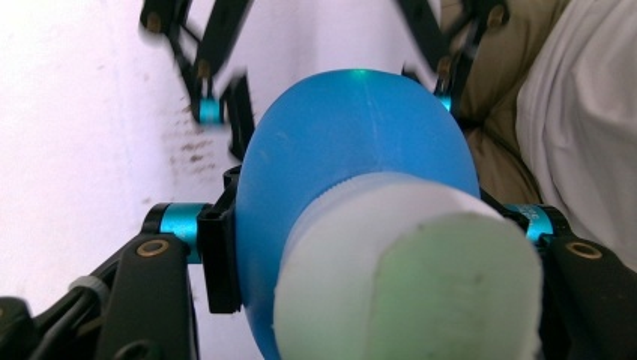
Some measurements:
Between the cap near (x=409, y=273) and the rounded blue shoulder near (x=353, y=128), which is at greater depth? the rounded blue shoulder
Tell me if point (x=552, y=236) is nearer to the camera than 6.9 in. yes
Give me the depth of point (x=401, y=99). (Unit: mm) 86 mm
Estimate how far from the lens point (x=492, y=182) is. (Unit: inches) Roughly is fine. 17 in
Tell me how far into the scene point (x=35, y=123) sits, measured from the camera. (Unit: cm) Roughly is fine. 29 cm
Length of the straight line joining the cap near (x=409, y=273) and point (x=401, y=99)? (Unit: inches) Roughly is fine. 2 in
